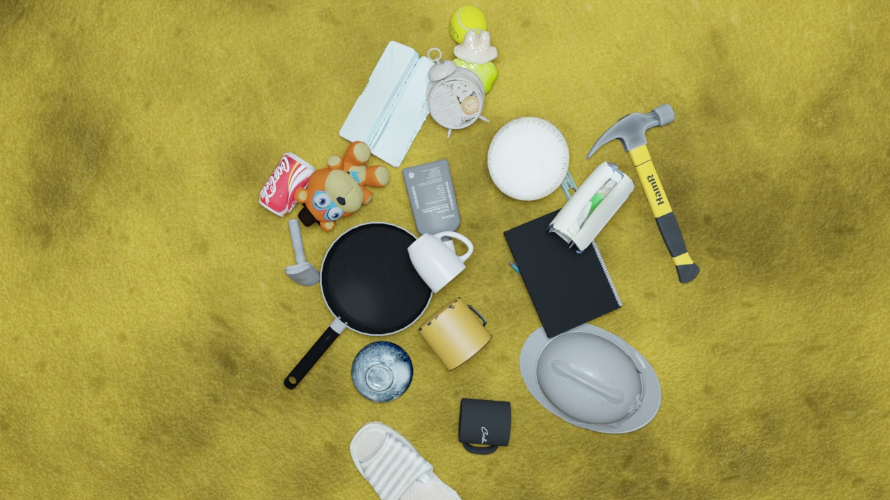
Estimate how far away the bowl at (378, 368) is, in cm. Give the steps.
Edge pixels: (351, 371), (413, 371)
True span parallel to the image plane ≈ 11.2 cm
Span in the image = 413 − 351 = 62 px
Focal length ≈ 640 px
Depth = focal length × true span ÷ span in the image = 640 × 11.2 ÷ 62 = 115.6 cm
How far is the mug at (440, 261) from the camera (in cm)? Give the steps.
Edge pixels: (418, 273), (465, 236)
True span parallel to the image plane ≈ 10.5 cm
Span in the image = √((465 − 418)² + (273 − 236)²) = 60 px
Depth = focal length × true span ÷ span in the image = 640 × 10.5 ÷ 60 = 112.0 cm
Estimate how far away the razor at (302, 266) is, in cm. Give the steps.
Edge pixels: (288, 221), (314, 285)
True span parallel to the image plane ≈ 12.5 cm
Span in the image = √((314 − 288)² + (285 − 221)²) = 69 px
Depth = focal length × true span ÷ span in the image = 640 × 12.5 ÷ 69 = 115.9 cm
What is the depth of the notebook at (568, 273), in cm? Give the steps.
Edge pixels: (539, 217), (585, 323)
True span parallel to the image plane ≈ 20.9 cm
Span in the image = √((585 − 539)² + (323 − 217)²) = 116 px
Depth = focal length × true span ÷ span in the image = 640 × 20.9 ÷ 116 = 115.3 cm
